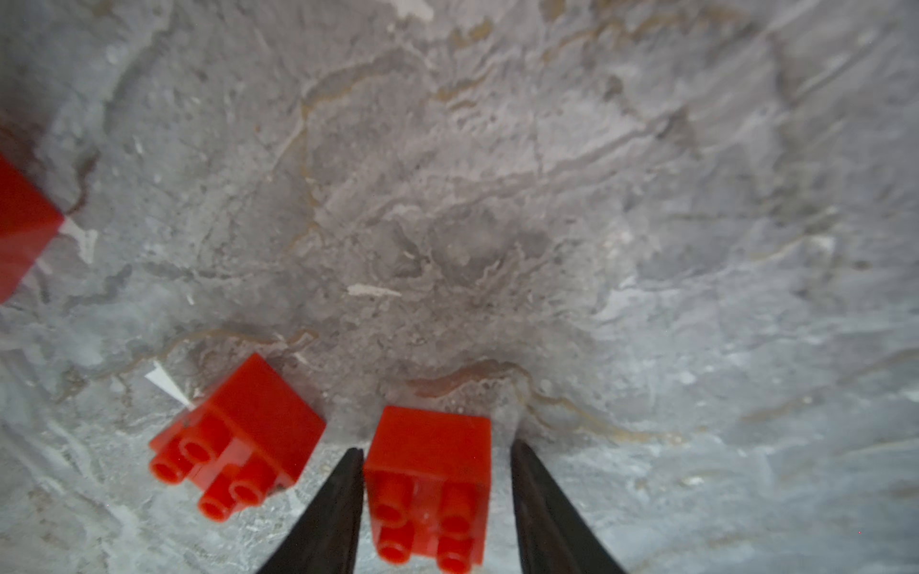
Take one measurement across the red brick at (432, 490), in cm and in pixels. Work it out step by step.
True span ≈ 3.1 cm
Edge pixels: (366, 483), (489, 497)
Apparent span = √((489 − 366)² + (497 − 483)²) = 124 px
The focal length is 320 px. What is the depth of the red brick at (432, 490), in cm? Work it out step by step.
Distance from the camera = focal length × true span / apparent span = 320 × 3.1 / 124 = 8.0 cm
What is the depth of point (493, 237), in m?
0.07
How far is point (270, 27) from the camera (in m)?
0.06
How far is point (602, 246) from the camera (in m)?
0.07
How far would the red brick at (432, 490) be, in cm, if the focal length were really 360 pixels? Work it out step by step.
Distance from the camera = focal length × true span / apparent span = 360 × 3.1 / 124 = 9.0 cm
